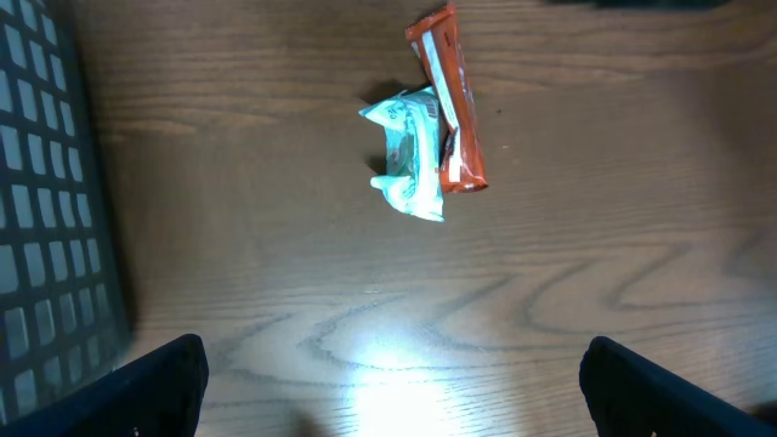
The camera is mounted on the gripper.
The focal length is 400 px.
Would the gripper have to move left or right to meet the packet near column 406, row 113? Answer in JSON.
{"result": "right"}
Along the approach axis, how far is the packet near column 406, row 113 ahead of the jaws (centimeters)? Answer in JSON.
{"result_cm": 27.1}
